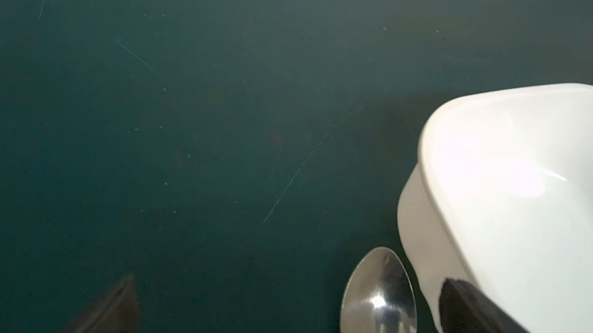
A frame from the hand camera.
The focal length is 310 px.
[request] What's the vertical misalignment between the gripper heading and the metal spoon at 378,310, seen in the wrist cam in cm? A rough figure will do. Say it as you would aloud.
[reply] five centimetres down
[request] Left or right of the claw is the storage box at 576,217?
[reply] right
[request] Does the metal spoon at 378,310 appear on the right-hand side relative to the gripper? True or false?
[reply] true
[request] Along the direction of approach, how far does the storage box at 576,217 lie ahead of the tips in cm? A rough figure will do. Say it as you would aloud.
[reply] nine centimetres
